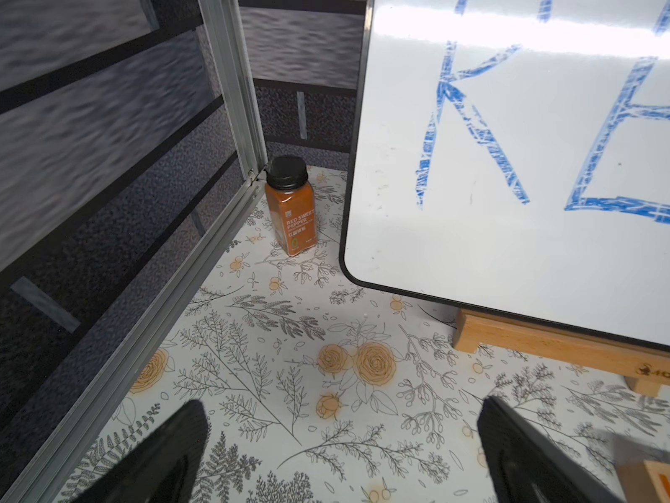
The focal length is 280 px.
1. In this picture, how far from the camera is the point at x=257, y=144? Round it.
about 0.49 m
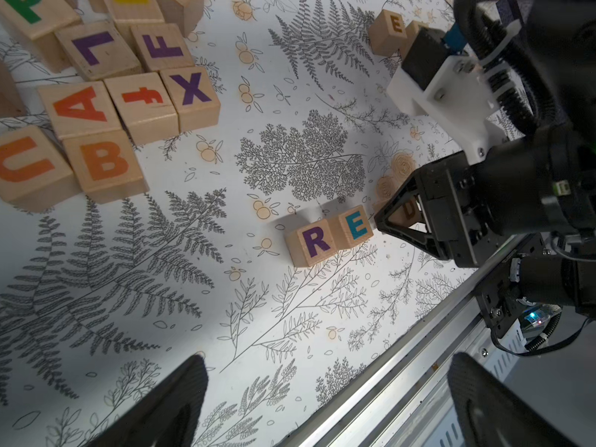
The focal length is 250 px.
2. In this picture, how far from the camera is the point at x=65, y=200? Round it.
about 0.17 m
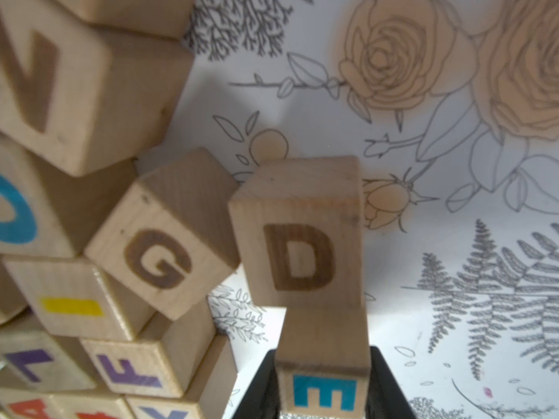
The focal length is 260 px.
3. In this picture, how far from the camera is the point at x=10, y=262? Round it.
about 0.08 m
